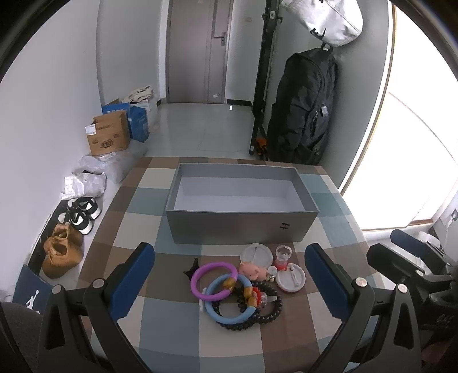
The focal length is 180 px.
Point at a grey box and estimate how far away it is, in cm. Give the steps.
Position in the image: (217, 203)
Endpoints: (241, 164), (241, 244)
Size in pixels = 244 - 164 = 80 px
Actual size ~ 11.6 cm
Depth = focal length * actual size / size in pixels = 180 * 11.6 / 80 = 26.1 cm
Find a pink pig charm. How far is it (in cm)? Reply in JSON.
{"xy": [255, 273], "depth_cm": 18.0}
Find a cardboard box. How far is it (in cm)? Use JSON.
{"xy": [107, 134], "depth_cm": 84.2}
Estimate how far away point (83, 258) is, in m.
0.550
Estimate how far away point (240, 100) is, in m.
2.253
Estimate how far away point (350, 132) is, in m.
0.389
